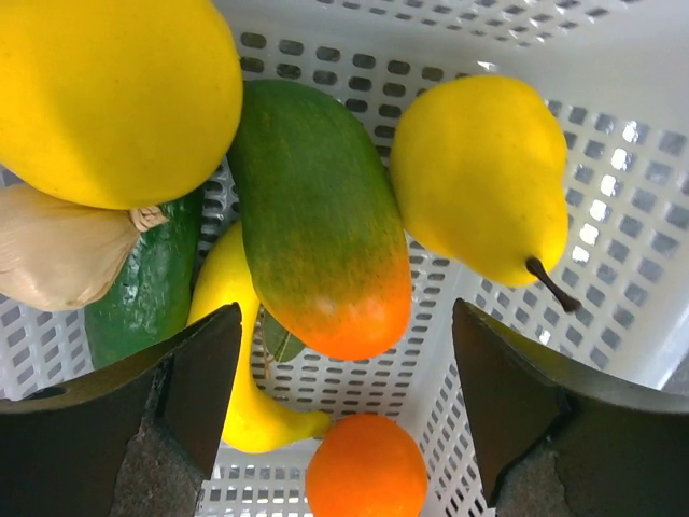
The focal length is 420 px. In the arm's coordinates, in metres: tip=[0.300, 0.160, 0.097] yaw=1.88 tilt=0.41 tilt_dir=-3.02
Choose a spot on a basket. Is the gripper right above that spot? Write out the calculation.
Basket: at (635, 215)
Spot straight below the gripper: (344, 301)
Offset right in the image ~ 0.108 m
Offset up in the image ~ 0.029 m
Image right, in the arm's axes = (cos(yaw), sin(yaw)) = (cos(1.88), sin(1.88)) = (-0.304, 0.953)
Image up, in the arm's axes = (-sin(yaw), cos(yaw)) = (-0.953, -0.304)
Move = offset right * image right + offset up * image up = 0.108 * (-0.304, 0.953) + 0.029 * (-0.953, -0.304) = (-0.060, 0.094) m
Goal = tip + move = (0.300, 0.160) + (-0.060, 0.094) = (0.240, 0.254) m
Distance to move = sqrt((-0.060)**2 + 0.094**2) = 0.112 m
Lined up (within 0.02 m)? 0.112 >= 0.02, so no
